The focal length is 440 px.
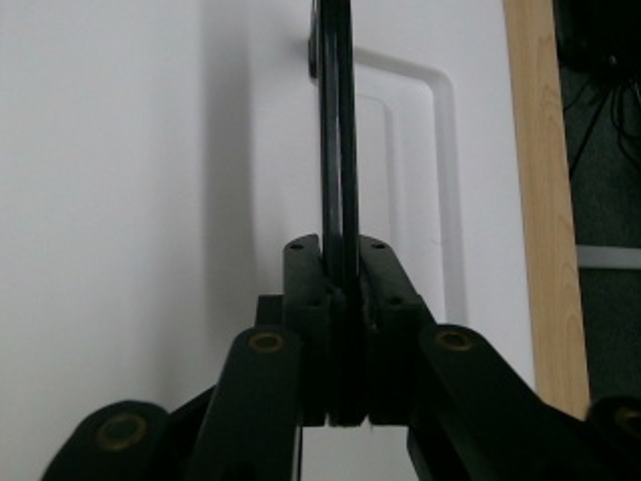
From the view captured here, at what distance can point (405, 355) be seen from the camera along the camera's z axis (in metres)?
0.080

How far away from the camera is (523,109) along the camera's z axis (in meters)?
0.389

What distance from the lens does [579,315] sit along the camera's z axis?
40.0 cm

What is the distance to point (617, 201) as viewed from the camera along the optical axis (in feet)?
4.564

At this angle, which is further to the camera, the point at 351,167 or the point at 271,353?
the point at 351,167

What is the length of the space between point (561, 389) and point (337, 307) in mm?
377

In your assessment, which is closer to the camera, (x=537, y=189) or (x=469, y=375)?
(x=469, y=375)

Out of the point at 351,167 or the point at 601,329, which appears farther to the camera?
the point at 601,329

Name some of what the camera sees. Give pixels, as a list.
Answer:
- white lid (123, 201)

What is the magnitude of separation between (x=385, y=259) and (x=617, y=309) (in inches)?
60.44

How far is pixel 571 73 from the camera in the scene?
135.0cm

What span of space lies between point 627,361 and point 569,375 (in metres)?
1.211

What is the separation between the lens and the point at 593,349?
1287 millimetres

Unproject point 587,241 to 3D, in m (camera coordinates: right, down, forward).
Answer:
(0.787, 0.003, 1.321)

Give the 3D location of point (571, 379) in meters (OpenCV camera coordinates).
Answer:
(0.220, 0.122, 0.391)

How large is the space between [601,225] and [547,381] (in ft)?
3.889

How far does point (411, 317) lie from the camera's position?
0.259 ft

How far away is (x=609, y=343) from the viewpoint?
4.326 feet
